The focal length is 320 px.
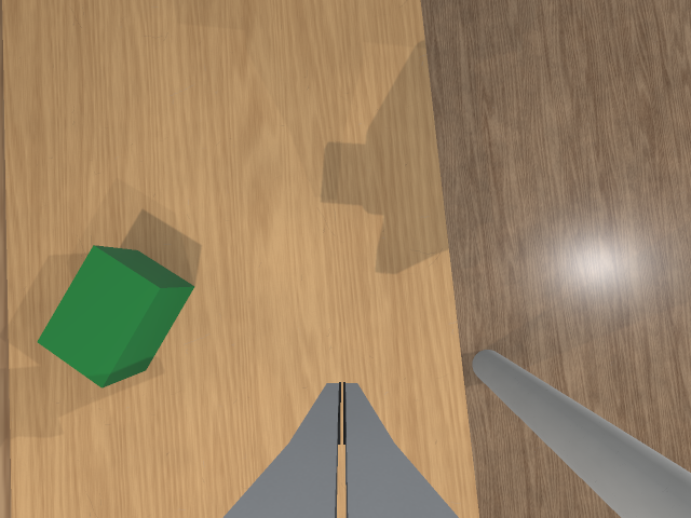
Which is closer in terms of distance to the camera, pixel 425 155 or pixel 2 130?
pixel 425 155

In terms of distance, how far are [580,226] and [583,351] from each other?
35.6 centimetres

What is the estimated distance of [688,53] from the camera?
0.917 meters

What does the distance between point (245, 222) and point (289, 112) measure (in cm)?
7.0

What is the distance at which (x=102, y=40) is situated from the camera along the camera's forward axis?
0.666 ft

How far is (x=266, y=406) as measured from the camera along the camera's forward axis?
0.586 feet

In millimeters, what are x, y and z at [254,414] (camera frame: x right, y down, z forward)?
(-51, 88, 179)

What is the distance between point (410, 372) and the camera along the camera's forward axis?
6.77 inches

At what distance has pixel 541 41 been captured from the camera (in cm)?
96.0

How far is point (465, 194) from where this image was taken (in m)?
0.955

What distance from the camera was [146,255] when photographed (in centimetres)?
19.1

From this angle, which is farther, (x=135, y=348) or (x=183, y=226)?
(x=183, y=226)

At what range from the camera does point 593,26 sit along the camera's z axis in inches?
37.30

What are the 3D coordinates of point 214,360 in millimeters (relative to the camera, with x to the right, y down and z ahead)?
(-76, 59, 183)

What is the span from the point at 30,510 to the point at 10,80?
10.60 inches

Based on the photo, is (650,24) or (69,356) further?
(650,24)

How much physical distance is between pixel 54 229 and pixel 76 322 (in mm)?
78
